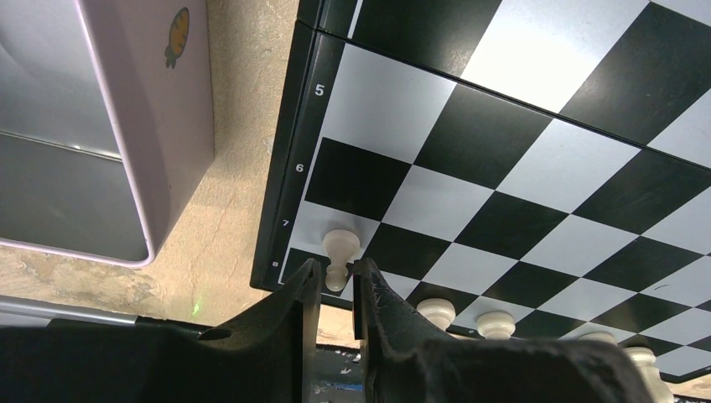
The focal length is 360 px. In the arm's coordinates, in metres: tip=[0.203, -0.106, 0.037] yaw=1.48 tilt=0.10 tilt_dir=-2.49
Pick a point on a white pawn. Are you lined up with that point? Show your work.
White pawn: at (341, 243)
Spot straight below the gripper: (342, 265)
Error right in the picture ≈ 0.000 m
Error up in the picture ≈ 0.008 m
Picture right, in the arm's axes = (cos(yaw), sin(yaw)) = (cos(1.48), sin(1.48)) = (0.091, 0.996)
Picture up, in the arm's axes = (-sin(yaw), cos(yaw)) = (-0.996, 0.091)
Move = error right · picture right + error up · picture up = 0.000 · (0.091, 0.996) + 0.008 · (-0.996, 0.091) = (-0.008, 0.001) m
Goal = tip + move = (0.203, -0.106) + (-0.008, 0.001) = (0.195, -0.105) m
Length of the move = √((-0.008)² + 0.001²) = 0.008 m
Lined up (within 0.02 m)? 0.008 < 0.02, so yes
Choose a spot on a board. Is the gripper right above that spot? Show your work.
Board: at (507, 167)
Spot straight below the gripper: (342, 265)
Error right in the picture ≈ 0.056 m
Error up in the picture ≈ 0.047 m
Picture right, in the arm's axes = (cos(yaw), sin(yaw)) = (cos(1.48), sin(1.48)) = (0.091, 0.996)
Picture up, in the arm's axes = (-sin(yaw), cos(yaw)) = (-0.996, 0.091)
Move = error right · picture right + error up · picture up = 0.056 · (0.091, 0.996) + 0.047 · (-0.996, 0.091) = (-0.042, 0.060) m
Goal = tip + move = (0.203, -0.106) + (-0.042, 0.060) = (0.161, -0.046) m
Length of the move = √((-0.042)² + 0.060²) = 0.073 m
Lined up (within 0.02 m)? 0.073 ≥ 0.02, so no
